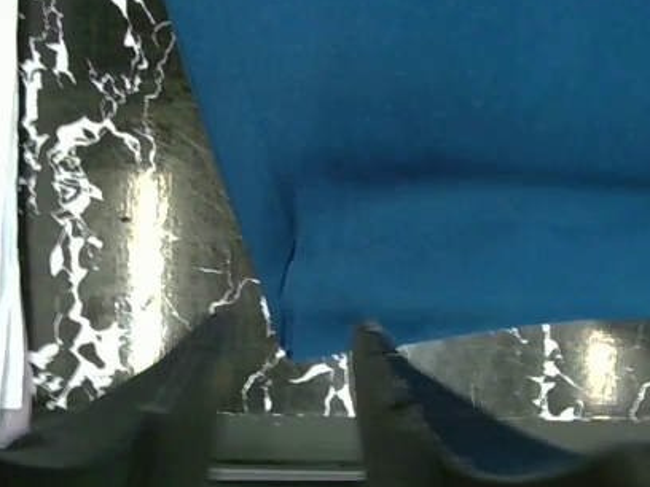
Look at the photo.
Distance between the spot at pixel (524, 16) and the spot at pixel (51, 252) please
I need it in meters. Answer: 0.279 m
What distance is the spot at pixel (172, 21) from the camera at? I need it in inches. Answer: 12.4 in
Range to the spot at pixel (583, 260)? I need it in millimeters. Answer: 338 mm
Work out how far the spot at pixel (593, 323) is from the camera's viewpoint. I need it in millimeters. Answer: 355 mm
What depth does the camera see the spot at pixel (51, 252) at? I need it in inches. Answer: 12.8 in
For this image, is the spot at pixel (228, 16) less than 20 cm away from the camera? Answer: no
